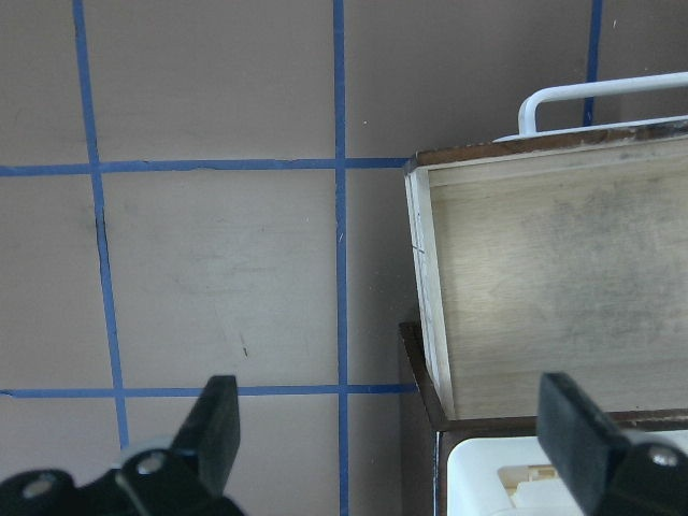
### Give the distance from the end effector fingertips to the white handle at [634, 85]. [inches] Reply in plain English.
Straight-line range from the fingertips to the white handle at [634, 85]: 11.9 in.

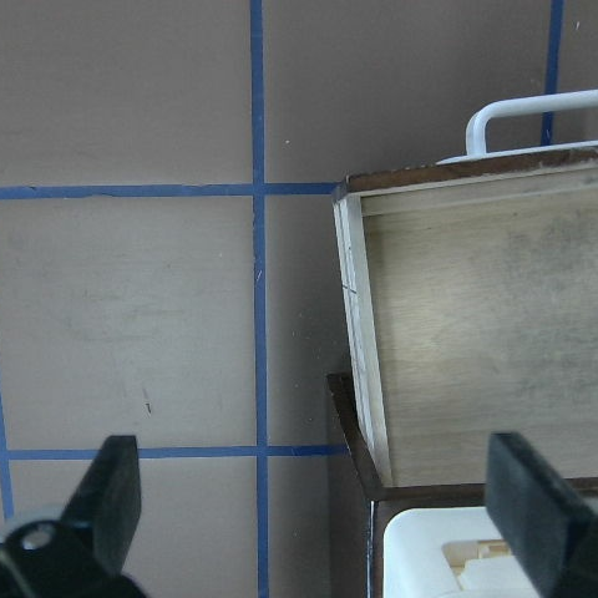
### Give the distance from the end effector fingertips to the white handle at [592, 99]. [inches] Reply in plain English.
Straight-line range from the fingertips to the white handle at [592, 99]: 11.7 in.

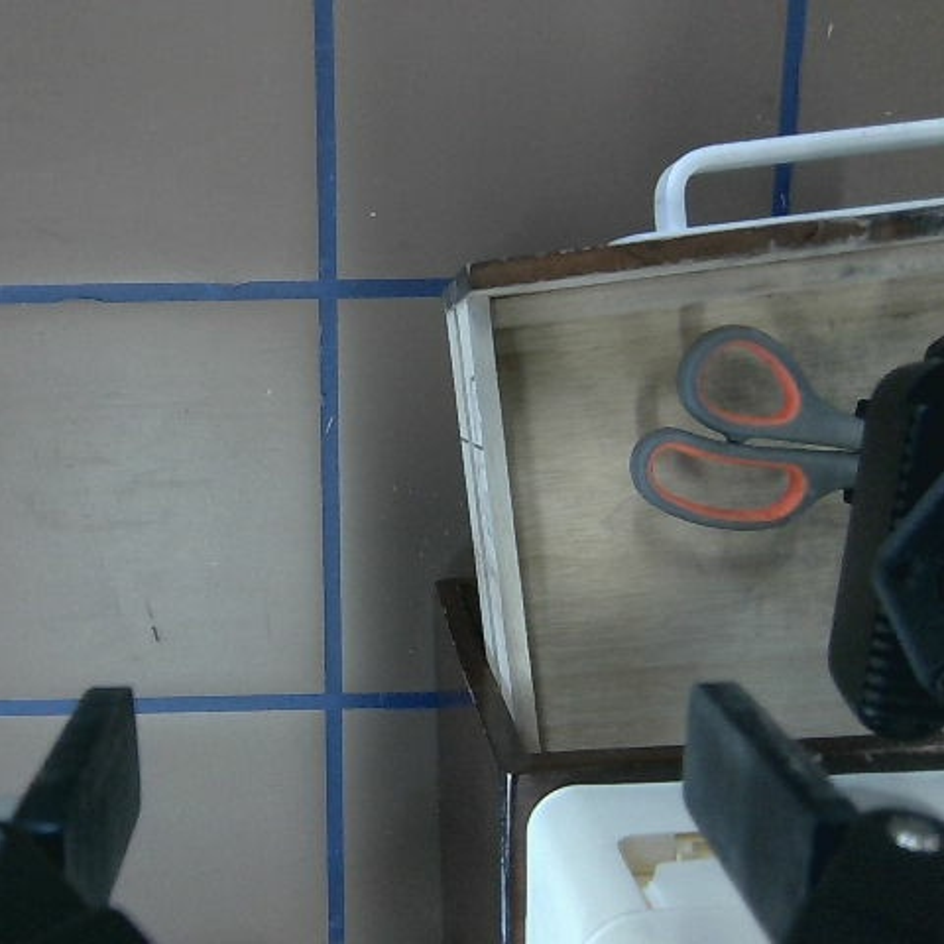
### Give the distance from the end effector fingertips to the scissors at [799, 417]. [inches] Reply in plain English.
Straight-line range from the fingertips to the scissors at [799, 417]: 11.4 in.

